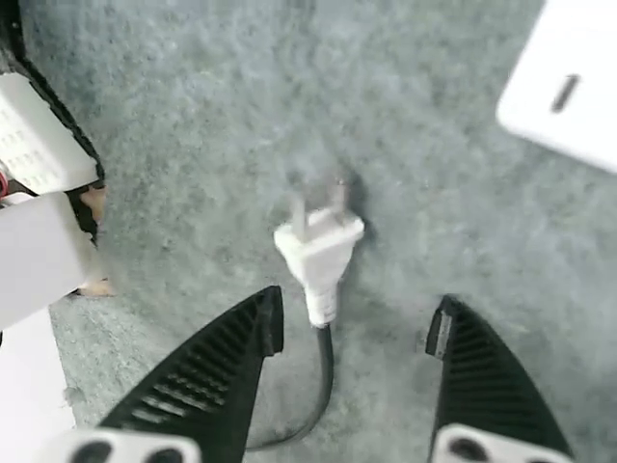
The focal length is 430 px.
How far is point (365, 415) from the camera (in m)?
0.167
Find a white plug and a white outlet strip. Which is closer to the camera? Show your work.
White plug: at (315, 243), depth: about 12.8 cm
White outlet strip: at (41, 154), depth: about 17.6 cm
Depths: 12.8 < 17.6
Answer: white plug
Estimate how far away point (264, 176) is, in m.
0.141
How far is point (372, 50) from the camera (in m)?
0.107
